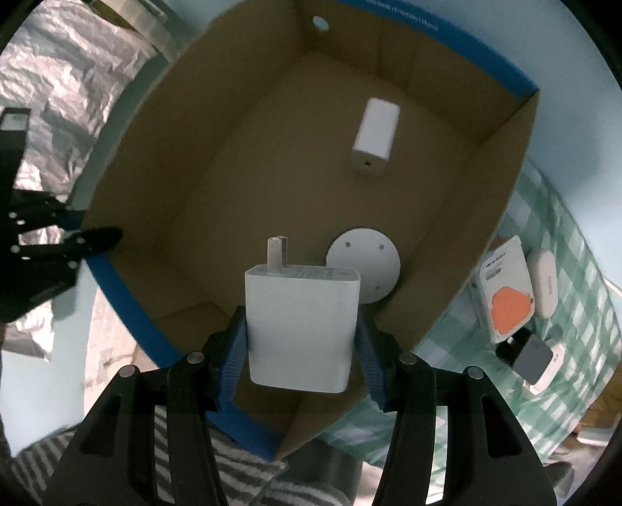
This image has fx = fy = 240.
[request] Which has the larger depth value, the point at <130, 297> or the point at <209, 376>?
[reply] the point at <130, 297>
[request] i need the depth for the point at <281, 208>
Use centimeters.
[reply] 21.4 cm
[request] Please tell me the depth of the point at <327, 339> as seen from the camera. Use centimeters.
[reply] 10.4 cm
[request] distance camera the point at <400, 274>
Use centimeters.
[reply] 18.4 cm
